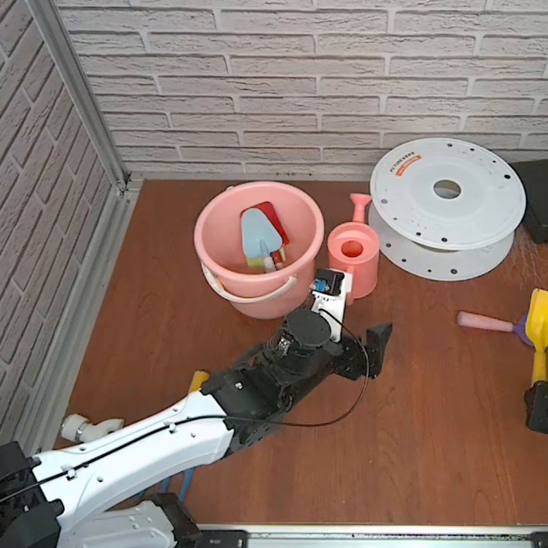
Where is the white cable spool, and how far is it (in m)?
(441, 210), 1.042 m
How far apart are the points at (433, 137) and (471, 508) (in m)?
0.718
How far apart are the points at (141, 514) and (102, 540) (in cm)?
8.4
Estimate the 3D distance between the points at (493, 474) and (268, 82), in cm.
81.2
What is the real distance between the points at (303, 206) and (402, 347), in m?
0.308
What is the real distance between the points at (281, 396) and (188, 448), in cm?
12.0
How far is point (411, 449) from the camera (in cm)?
85.7
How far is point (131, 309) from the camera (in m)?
1.018
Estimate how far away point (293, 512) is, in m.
0.824
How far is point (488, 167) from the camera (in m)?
1.119
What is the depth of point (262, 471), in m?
0.834
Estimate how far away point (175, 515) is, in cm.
66.5
